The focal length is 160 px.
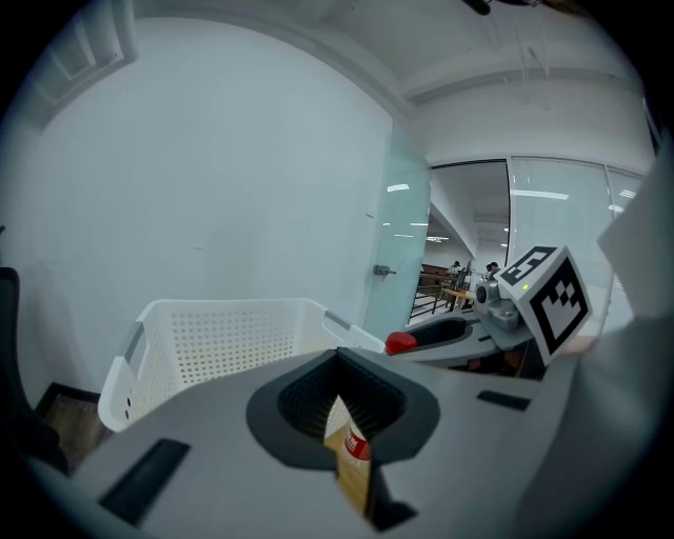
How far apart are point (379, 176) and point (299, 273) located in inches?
40.61

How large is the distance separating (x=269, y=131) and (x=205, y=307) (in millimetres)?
905

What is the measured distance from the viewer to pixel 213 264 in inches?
24.98

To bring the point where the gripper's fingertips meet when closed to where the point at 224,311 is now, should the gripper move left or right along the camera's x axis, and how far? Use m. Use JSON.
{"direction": "left", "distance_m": 0.244}

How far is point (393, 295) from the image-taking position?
152.7 cm

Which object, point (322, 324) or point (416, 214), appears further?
point (416, 214)

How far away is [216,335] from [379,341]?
1.086 ft

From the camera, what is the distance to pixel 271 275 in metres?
0.827

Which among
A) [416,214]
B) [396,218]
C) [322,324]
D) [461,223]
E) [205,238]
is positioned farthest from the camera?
[461,223]

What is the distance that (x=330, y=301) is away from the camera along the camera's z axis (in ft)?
3.692

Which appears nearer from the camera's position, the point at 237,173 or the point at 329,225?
the point at 237,173

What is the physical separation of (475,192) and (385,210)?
2.954 meters

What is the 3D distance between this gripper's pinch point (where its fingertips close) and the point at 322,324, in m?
0.267

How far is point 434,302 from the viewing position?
3541 mm

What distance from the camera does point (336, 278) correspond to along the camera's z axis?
1.120 m

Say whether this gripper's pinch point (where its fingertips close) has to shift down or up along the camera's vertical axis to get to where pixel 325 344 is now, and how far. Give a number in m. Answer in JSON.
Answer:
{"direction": "down", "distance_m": 0.118}

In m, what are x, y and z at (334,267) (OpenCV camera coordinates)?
(-0.020, -0.016, 1.091)

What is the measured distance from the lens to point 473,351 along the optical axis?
92 millimetres

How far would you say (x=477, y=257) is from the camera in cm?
423.5

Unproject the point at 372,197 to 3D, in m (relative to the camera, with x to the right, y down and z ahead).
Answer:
(0.280, -0.586, 1.191)

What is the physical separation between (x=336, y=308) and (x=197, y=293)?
2.912 ft

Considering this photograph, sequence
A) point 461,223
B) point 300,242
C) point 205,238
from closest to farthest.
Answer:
point 205,238 → point 300,242 → point 461,223

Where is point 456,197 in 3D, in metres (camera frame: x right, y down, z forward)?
(2.562, -1.571, 2.766)

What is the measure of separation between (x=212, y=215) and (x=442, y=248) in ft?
17.778

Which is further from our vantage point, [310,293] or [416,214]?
[416,214]

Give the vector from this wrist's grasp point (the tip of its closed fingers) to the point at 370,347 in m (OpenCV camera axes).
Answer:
(0.051, 0.085, 0.153)

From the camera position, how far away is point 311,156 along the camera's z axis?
82.2cm
